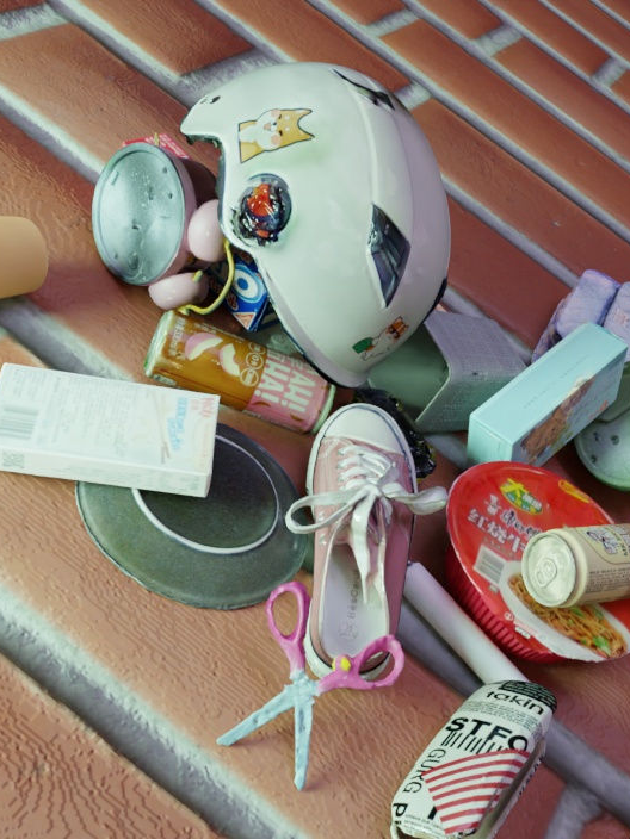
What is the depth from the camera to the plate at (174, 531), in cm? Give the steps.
Edge pixels: (105, 556), (291, 480)
Physical size parallel to the image plane ~ 14.7 cm
Apparent size = sqrt((291 - 105)**2 + (556 - 480)**2) = 201 px
Focal length ~ 1090 px
Depth = focal length * physical size / apparent size = 1090 * 14.7 / 201 = 79.7 cm
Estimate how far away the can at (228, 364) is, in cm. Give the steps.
Edge pixels: (151, 341), (333, 407)
Physical size parallel to the image plane ~ 15.7 cm
Apparent size = sqrt((333 - 151)**2 + (407 - 341)**2) = 194 px
Depth = focal length * physical size / apparent size = 1090 * 15.7 / 194 = 88.2 cm
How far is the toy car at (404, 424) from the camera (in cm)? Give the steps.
Edge pixels: (363, 386), (433, 472)
Physical size parallel to the image plane ~ 9.6 cm
Apparent size = sqrt((433 - 363)**2 + (472 - 386)**2) = 111 px
Depth = focal length * physical size / apparent size = 1090 * 9.6 / 111 = 94.3 cm
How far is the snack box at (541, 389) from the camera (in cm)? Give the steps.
Edge pixels: (472, 464), (622, 342)
Physical size parallel to the image plane ~ 17.5 cm
Apparent size = sqrt((622 - 472)**2 + (464 - 342)**2) = 193 px
Depth = focal length * physical size / apparent size = 1090 * 17.5 / 193 = 98.8 cm
